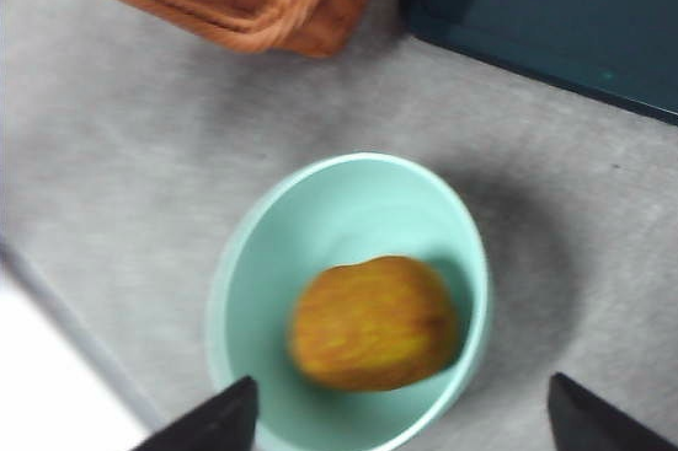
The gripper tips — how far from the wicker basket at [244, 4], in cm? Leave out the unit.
31.5
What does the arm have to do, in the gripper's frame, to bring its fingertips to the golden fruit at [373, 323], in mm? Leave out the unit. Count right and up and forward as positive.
[-12, -30, 89]
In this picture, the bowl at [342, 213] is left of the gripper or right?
left
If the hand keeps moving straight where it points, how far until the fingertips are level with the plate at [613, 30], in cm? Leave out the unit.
16.4
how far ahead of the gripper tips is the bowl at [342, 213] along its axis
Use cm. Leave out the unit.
14.8
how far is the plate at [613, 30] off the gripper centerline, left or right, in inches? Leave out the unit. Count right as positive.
3.7
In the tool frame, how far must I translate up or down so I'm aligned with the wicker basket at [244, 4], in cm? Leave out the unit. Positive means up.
9.6
